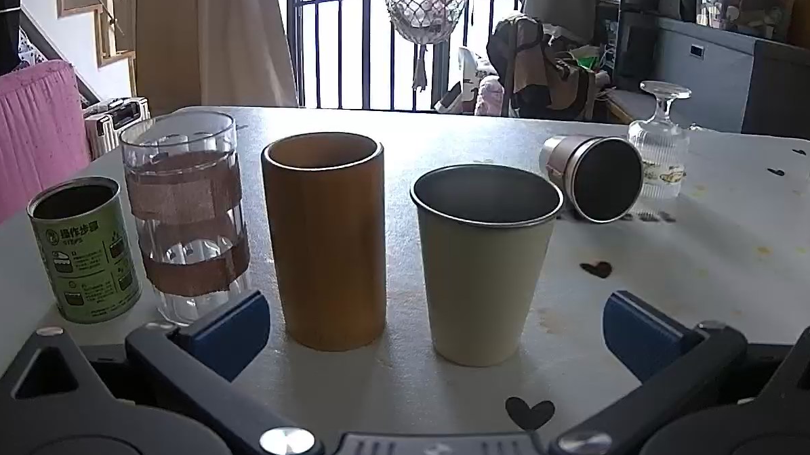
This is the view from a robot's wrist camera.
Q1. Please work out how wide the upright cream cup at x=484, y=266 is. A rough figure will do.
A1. 7cm

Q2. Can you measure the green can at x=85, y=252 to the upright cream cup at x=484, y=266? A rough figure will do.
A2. 26cm

